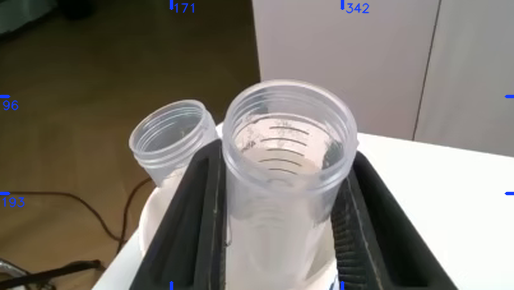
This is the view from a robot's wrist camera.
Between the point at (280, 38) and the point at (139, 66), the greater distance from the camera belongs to the point at (139, 66).
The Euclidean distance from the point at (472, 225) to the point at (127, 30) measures 243.1 cm.
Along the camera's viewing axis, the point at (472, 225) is 24.0 cm out.
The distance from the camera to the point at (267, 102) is 11.6 cm.
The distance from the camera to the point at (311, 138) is 11.9 cm.
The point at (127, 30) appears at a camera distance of 239.3 cm.
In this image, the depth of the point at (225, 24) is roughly 227.8 cm.
